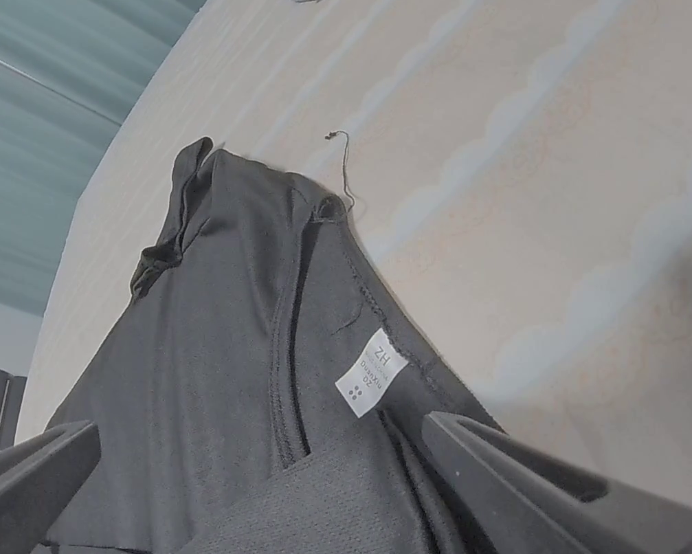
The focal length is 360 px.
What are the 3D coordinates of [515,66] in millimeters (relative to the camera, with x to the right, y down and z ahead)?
(81, -91, 144)

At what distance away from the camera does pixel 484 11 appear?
0.162 metres

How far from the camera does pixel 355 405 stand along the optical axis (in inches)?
5.62

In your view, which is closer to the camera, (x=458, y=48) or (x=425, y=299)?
(x=425, y=299)

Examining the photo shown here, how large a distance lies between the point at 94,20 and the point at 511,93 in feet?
5.132

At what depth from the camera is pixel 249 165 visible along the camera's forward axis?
230mm

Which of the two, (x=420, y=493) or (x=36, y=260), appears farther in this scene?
(x=36, y=260)

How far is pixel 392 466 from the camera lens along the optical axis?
116 mm

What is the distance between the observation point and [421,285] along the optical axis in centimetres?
14.5

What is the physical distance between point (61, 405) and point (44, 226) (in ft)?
5.715

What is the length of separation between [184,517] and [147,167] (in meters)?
0.517

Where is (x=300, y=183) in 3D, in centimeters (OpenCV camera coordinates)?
(-2.6, -5.5, 20.5)

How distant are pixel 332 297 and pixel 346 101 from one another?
12.8 centimetres

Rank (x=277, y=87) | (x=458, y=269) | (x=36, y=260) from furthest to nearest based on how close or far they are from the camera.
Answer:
(x=36, y=260) > (x=277, y=87) > (x=458, y=269)

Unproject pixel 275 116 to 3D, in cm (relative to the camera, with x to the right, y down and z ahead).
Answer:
(-5.3, -12.9, 26.5)

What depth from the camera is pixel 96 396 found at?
311 millimetres

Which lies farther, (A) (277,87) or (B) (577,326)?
(A) (277,87)

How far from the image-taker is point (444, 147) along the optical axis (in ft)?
0.517

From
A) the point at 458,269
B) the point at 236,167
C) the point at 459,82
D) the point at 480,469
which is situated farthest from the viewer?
the point at 236,167

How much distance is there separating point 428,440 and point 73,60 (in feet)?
5.502

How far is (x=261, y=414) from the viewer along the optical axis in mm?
170

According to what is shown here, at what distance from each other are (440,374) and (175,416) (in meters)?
0.178

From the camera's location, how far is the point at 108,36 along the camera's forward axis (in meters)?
0.997
